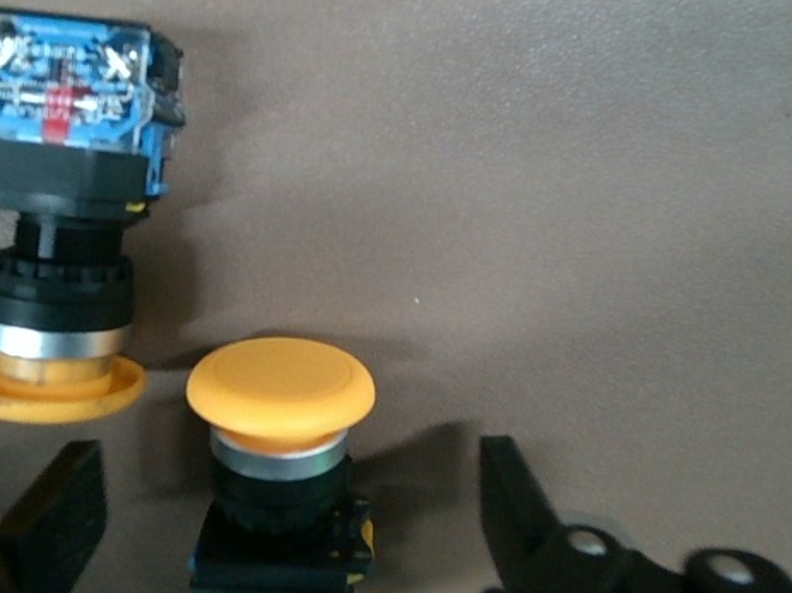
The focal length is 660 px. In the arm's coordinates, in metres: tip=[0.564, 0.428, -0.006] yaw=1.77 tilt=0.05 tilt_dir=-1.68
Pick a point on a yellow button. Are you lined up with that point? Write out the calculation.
Yellow button: at (277, 436)
Spot straight below the gripper: (292, 451)
Offset right in the picture ≈ 0.001 m
Offset up in the picture ≈ 0.019 m
Picture right, in the arm's axes = (cos(yaw), sin(yaw)) = (cos(1.77), sin(1.77)) = (-0.198, 0.980)
Picture up, in the arm's axes = (-sin(yaw), cos(yaw)) = (-0.980, -0.198)
Move = offset right × picture right + offset up × picture up = 0.001 × (-0.198, 0.980) + 0.019 × (-0.980, -0.198) = (-0.019, -0.003) m
Goal = tip + move = (0.564, 0.428) + (-0.019, -0.003) = (0.545, 0.425) m
Distance to move = √((-0.019)² + (-0.003)²) = 0.019 m
Lined up (within 0.02 m)? 0.019 < 0.02, so yes
